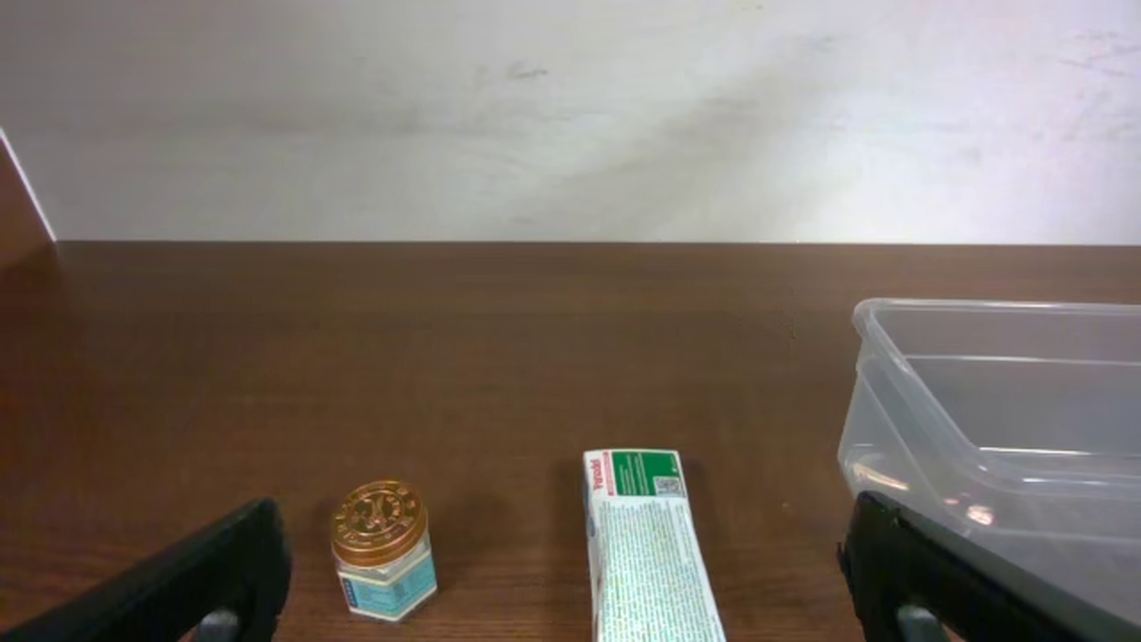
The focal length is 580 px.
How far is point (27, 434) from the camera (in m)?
0.36
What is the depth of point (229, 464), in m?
0.34
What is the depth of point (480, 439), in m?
0.36
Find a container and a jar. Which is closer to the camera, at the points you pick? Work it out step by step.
Container: pixel (992, 428), depth ≈ 34.5 cm
Jar: pixel (382, 546), depth ≈ 23.7 cm
Depths: 23.7 < 34.5
Answer: jar
